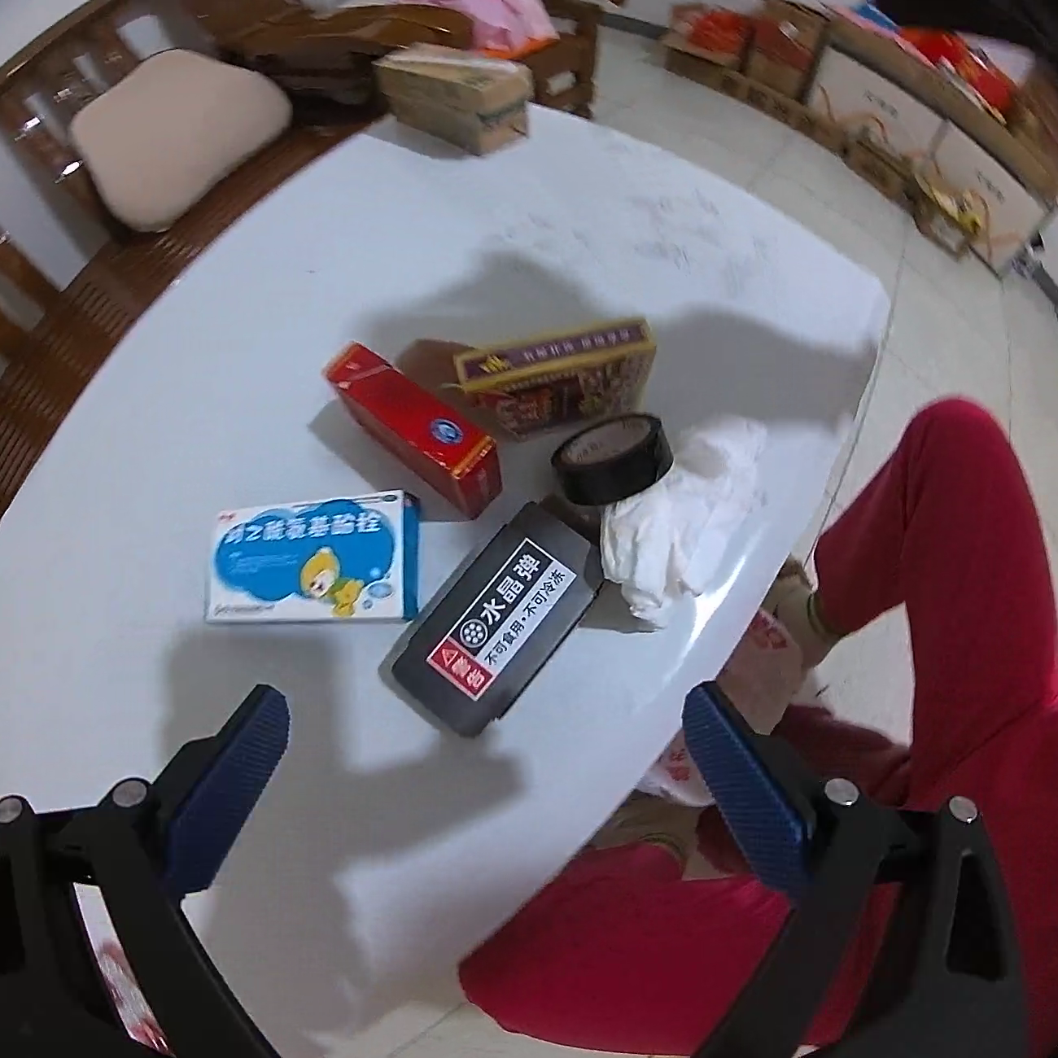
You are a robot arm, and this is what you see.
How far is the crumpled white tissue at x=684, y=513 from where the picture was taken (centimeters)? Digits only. 20.9
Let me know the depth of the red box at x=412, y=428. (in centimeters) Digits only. 20.2
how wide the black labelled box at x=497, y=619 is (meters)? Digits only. 0.054
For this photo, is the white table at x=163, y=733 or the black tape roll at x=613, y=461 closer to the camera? black tape roll
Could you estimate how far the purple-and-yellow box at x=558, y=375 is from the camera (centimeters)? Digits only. 20.4
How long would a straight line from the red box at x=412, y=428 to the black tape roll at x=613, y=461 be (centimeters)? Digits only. 8.4
